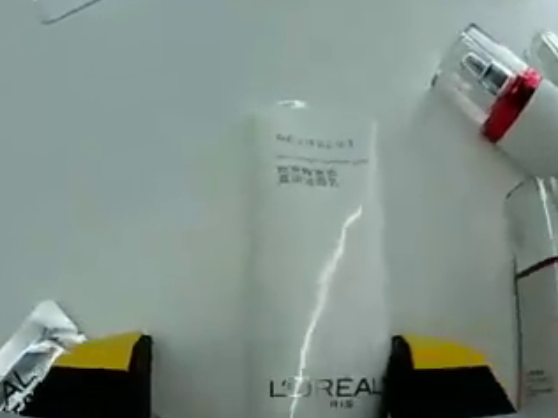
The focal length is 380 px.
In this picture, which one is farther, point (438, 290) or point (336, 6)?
point (336, 6)

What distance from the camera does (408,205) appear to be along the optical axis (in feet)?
0.515

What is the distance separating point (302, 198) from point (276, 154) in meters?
0.023

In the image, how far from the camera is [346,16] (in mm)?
210

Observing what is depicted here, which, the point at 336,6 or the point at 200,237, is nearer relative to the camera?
the point at 200,237

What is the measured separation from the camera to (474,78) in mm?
163

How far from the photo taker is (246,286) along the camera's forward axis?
0.448 ft

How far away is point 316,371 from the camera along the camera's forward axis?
0.097m

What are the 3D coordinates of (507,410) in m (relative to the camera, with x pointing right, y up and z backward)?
(0.048, -0.043, -0.058)

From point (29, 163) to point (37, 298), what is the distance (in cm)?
6.7

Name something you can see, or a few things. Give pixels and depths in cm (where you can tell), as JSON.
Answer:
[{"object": "red band", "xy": [509, 106]}, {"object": "white table", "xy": [34, 154], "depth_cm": 15.0}]

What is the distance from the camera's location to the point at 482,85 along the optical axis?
0.528ft

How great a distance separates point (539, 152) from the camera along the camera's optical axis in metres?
0.145

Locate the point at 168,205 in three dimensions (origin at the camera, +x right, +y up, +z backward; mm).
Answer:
(-45, 1, -147)

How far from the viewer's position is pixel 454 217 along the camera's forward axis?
156 mm

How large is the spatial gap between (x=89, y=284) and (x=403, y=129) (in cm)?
15.8

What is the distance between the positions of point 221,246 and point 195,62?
10.1 cm

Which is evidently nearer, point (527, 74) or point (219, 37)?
point (527, 74)
